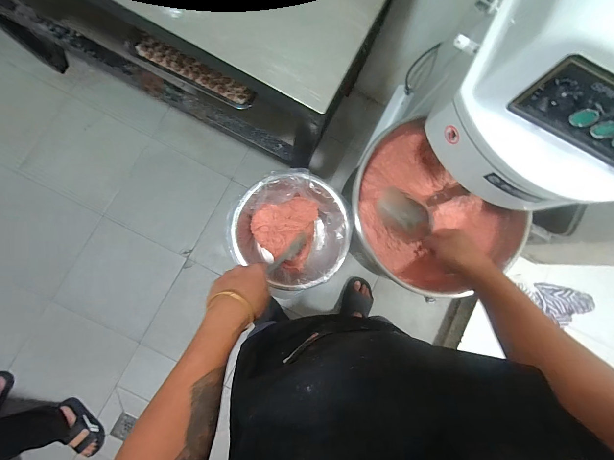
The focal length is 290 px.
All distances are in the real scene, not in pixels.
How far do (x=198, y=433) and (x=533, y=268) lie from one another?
1.404 metres

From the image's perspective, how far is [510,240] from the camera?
78.3cm

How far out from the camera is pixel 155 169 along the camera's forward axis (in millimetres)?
1327

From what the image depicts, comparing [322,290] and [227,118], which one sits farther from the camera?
[322,290]

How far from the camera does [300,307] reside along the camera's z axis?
124.6 centimetres

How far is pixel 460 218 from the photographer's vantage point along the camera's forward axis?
0.833 m

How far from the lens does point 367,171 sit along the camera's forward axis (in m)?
0.824

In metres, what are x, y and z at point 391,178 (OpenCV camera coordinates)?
(0.243, -0.147, 0.822)

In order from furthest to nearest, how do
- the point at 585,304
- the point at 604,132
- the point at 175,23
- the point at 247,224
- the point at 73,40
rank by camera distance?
1. the point at 585,304
2. the point at 73,40
3. the point at 247,224
4. the point at 175,23
5. the point at 604,132

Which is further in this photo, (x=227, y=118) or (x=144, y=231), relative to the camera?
(x=144, y=231)

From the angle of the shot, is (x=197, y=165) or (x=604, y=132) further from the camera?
(x=197, y=165)

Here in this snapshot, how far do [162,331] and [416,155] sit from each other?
1.185 m

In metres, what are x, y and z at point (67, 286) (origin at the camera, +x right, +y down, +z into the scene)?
(-1.022, 0.241, 1.219)

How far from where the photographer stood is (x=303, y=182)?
71.8 cm

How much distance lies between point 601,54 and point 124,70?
1.087 m

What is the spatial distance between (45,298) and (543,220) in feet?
6.345

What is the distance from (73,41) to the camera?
843mm

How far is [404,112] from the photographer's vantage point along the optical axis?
40.94 inches

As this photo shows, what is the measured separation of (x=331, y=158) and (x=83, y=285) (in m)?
1.236

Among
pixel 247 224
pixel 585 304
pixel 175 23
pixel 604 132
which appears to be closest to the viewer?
pixel 604 132

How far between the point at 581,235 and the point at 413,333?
710 mm

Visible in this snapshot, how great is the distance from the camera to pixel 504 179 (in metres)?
0.481

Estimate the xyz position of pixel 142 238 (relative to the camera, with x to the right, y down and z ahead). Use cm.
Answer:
(-72.8, 3.6, 126.4)
